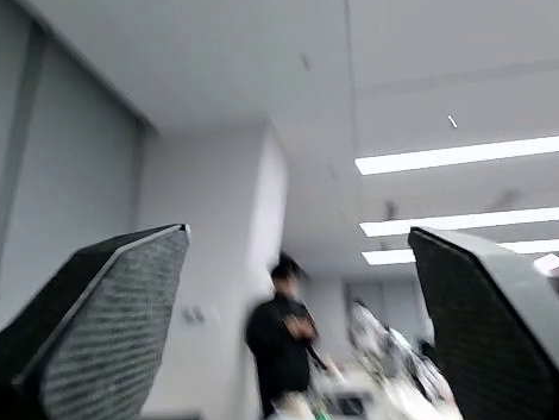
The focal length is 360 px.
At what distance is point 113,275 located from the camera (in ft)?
0.212

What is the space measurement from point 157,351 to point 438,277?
65 millimetres

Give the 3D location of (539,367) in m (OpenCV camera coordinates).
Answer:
(0.037, 0.022, 0.050)

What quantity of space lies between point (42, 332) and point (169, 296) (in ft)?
0.114

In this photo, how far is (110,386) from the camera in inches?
2.52

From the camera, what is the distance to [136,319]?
2.82 inches

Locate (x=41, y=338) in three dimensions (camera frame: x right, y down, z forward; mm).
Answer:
(-34, 18, 53)

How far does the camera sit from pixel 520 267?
6.3 cm

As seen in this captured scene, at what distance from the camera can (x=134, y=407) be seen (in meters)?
0.073

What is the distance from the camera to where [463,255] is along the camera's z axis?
6.7 cm

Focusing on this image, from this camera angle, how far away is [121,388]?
0.068 m

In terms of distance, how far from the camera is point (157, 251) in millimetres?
80

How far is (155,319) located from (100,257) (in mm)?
20

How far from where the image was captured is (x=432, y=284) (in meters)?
0.082

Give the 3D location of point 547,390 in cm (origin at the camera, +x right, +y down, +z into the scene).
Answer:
(3.7, 2.5, 4.8)
